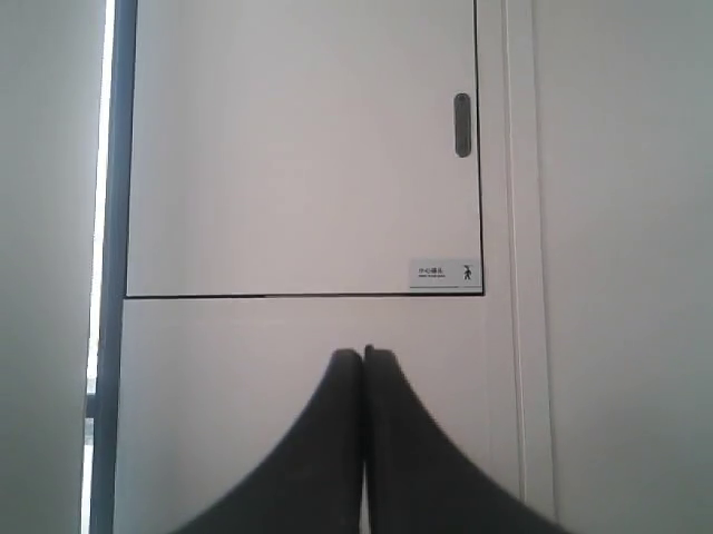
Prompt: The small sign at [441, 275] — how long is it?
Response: ~14.7cm

